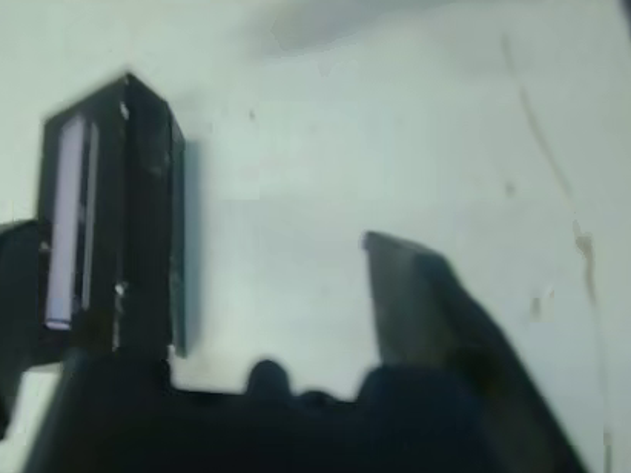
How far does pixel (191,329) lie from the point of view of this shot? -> Around 19.4 cm
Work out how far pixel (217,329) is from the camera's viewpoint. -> Around 19.5 cm
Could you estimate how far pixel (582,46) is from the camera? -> Around 24.6 cm
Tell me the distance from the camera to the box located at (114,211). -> Around 17.0 cm
